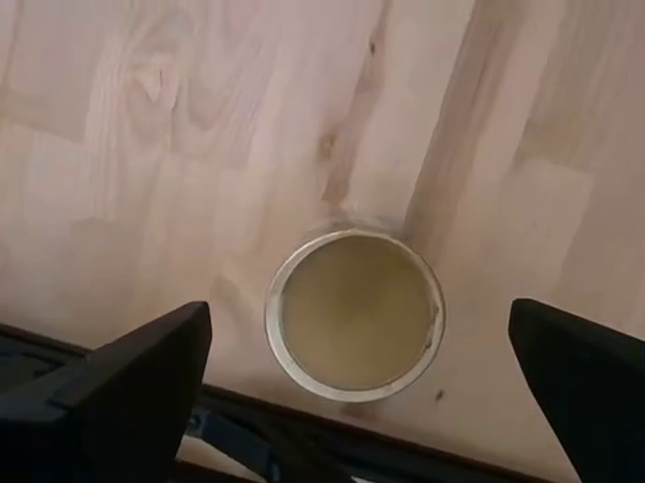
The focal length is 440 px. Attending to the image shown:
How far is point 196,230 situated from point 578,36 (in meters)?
0.229

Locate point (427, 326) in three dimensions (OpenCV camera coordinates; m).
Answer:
(0.034, 0.027, 0.139)

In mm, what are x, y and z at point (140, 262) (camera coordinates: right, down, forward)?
(-106, 12, 250)

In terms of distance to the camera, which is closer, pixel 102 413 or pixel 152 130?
pixel 102 413

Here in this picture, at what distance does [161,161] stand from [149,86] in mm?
41

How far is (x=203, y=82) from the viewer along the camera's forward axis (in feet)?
0.770

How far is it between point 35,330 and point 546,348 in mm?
277

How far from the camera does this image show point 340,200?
243mm

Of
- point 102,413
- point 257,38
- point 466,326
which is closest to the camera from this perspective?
point 102,413

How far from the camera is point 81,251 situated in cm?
24.9

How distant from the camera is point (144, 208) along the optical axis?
24.5 centimetres

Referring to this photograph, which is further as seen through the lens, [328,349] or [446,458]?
[446,458]

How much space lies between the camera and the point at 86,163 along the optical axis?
0.242m

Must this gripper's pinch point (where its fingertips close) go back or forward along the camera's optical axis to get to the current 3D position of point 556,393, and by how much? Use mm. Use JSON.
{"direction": "back", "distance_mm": 21}

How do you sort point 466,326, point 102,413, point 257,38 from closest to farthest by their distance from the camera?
point 102,413 < point 257,38 < point 466,326

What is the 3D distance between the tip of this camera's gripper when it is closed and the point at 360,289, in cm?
2.9

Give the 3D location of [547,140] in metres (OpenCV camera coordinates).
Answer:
(0.121, -0.055, 0.237)

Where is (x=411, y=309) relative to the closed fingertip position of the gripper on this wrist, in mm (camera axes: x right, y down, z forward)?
(20, 1, 29)

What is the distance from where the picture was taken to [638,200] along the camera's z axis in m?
0.241

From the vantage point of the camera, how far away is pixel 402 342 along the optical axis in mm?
140

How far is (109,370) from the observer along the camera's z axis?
68 mm

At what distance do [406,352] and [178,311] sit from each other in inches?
3.01

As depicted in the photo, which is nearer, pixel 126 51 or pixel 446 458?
pixel 126 51

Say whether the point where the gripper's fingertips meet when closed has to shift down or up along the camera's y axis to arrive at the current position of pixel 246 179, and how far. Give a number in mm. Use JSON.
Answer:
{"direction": "up", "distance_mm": 55}

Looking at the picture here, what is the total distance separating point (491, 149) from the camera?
238 mm

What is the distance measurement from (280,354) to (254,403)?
0.446 feet

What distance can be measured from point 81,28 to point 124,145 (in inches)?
2.56
